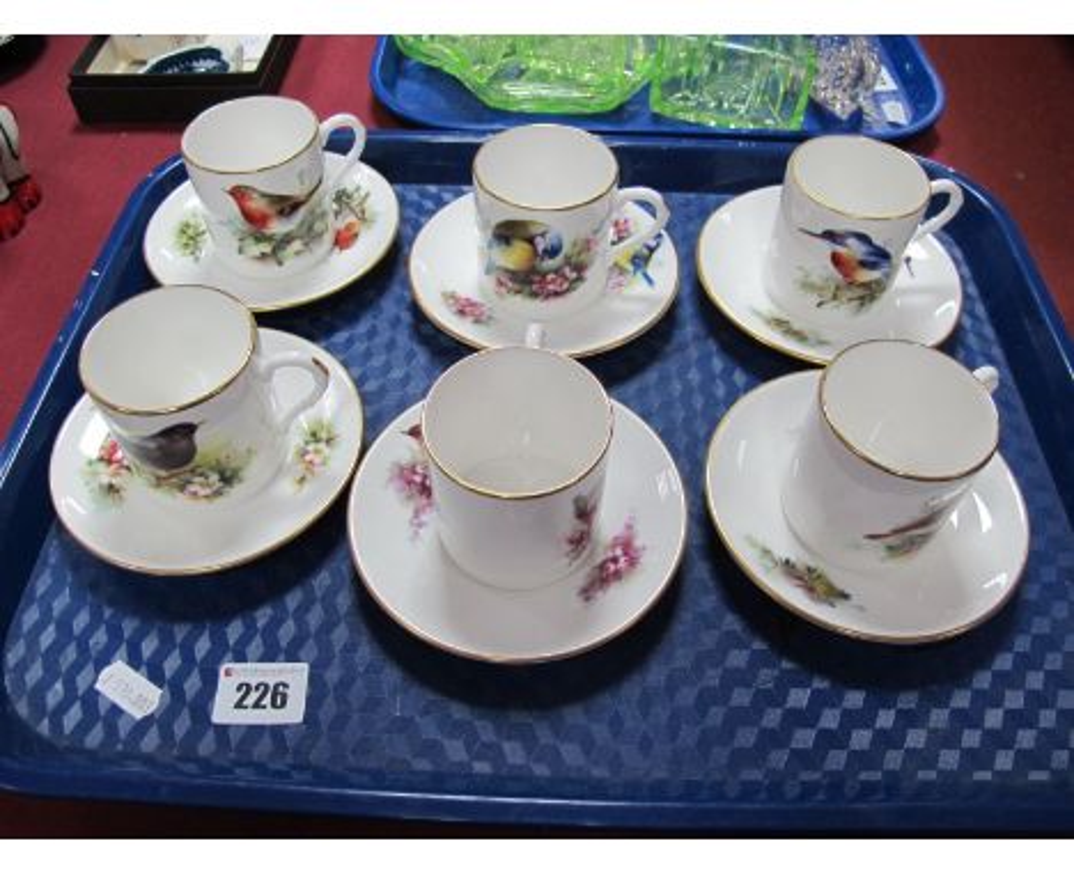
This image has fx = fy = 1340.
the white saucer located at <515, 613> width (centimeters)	13
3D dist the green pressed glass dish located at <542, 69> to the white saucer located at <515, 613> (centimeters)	36
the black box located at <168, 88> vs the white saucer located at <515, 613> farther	black box
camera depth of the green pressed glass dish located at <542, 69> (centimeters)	75
